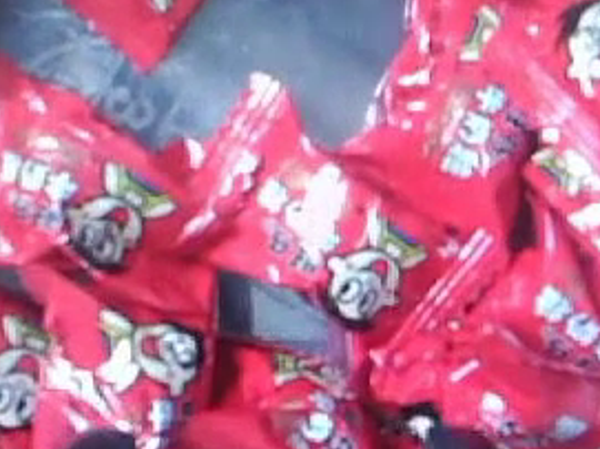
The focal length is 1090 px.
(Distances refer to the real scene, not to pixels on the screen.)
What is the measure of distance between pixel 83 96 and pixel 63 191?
22 mm

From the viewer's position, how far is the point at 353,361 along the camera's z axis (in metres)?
0.152

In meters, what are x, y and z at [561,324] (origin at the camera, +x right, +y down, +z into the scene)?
(0.035, 0.013, 0.145)

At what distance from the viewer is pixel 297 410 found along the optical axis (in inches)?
5.63

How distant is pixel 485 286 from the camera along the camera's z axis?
15.1 cm

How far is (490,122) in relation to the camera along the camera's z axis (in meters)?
0.152

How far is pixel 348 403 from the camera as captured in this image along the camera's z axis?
0.480ft

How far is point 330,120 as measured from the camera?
0.546 feet

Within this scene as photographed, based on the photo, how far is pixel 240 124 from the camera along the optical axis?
15.2 cm

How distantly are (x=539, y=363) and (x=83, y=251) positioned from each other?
62 millimetres

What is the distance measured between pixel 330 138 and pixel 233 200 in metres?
0.023

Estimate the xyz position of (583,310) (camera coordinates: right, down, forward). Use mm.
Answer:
(38, 11, 145)

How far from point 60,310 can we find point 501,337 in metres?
0.058

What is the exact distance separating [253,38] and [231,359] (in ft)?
0.160

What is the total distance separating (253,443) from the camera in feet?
0.447

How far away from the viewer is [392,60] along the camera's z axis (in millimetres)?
168

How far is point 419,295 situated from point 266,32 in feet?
0.154

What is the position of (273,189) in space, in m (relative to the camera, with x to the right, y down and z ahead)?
(-0.004, -0.005, 0.150)
